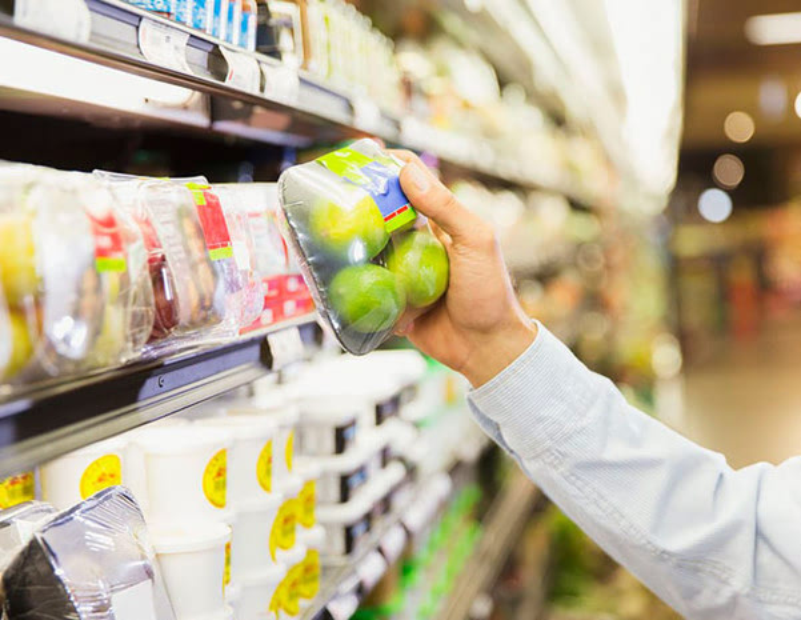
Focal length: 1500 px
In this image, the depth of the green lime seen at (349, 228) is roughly 4 ft.
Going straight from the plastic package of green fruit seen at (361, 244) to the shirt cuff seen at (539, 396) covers 1 ft.
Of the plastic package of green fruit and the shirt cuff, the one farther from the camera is the shirt cuff.
